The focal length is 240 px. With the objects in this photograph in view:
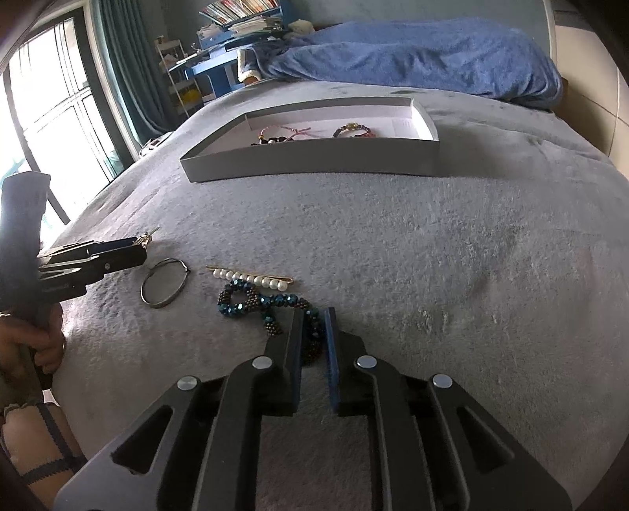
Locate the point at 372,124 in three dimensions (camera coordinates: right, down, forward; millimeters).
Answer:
(90, -196, 309)

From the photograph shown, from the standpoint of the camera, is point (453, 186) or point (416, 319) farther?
point (453, 186)

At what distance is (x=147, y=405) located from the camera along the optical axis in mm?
95

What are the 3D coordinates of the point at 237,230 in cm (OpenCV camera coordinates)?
(-6.0, -2.2, 19.0)

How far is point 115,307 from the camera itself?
154 millimetres

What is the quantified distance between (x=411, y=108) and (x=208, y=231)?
1.102ft

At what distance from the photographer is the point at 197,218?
0.217m

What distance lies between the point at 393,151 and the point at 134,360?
26.0 centimetres

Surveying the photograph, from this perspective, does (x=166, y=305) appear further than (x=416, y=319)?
Yes

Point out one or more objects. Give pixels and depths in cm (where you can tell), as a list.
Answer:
- thin metal bangle (163, 285)
- pearl hair pin (252, 277): 15.0 cm

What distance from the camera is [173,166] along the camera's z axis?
1.185 ft

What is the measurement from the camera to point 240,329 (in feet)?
0.416

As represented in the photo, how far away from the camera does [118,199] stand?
33.6 cm

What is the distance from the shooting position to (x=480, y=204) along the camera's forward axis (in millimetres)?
163

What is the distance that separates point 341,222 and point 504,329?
0.428ft

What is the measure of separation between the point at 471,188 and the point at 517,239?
7.0 cm

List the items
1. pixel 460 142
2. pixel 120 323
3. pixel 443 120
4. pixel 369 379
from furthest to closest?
1. pixel 443 120
2. pixel 460 142
3. pixel 120 323
4. pixel 369 379

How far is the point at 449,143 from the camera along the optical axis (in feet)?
0.820
